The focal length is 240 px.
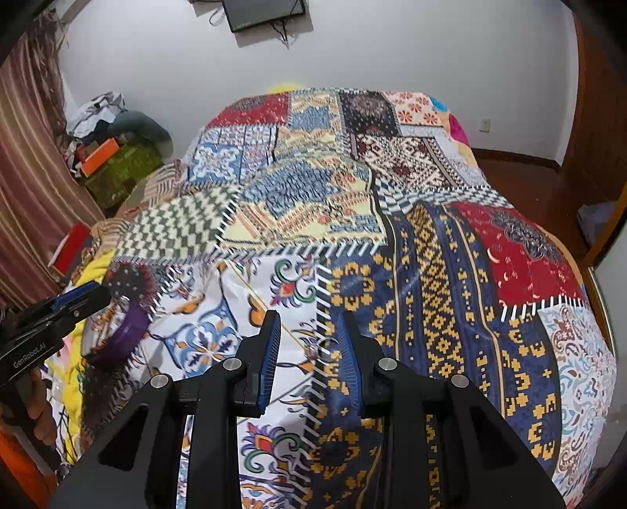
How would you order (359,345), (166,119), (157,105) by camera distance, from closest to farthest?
(359,345) < (157,105) < (166,119)

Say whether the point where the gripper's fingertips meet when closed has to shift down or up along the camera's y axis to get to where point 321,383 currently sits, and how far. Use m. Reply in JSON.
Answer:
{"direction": "down", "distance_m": 0.062}

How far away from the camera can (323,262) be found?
219 mm

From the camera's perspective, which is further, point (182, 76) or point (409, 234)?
point (182, 76)

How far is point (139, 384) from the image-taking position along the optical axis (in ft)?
0.592

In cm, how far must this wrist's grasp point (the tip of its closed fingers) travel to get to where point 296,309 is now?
8.2

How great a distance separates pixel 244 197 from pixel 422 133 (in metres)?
0.497

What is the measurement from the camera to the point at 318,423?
15.1cm

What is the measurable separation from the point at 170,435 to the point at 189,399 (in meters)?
0.016

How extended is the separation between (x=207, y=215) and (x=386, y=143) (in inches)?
17.37

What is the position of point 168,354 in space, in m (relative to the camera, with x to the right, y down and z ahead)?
(-0.138, 0.096, 0.202)

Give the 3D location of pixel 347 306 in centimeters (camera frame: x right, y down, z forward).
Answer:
(3.5, 4.0, 19.8)

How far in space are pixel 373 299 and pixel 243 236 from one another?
15.0 centimetres

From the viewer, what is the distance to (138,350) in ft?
0.680

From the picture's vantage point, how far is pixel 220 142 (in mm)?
543

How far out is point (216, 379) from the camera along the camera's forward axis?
0.225 feet

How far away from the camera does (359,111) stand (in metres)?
0.537

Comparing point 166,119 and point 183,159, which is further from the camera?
point 166,119

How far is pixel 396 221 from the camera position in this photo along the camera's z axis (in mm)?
240

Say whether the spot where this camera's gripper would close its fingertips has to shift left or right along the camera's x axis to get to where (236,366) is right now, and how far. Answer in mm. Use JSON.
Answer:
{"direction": "left", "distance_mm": 25}

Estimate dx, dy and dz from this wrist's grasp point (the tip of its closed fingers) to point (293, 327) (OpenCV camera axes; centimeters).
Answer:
(-1.2, 2.3, 7.6)

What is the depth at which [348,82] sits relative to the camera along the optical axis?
1.084 m

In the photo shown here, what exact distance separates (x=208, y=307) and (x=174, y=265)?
9.4 cm

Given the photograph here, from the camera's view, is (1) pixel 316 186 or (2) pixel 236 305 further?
(1) pixel 316 186

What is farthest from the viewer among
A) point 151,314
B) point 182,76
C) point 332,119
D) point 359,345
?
point 182,76

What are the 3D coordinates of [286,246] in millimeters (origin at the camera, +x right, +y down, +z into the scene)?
(-18, -12, 229)

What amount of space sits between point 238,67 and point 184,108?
459 millimetres
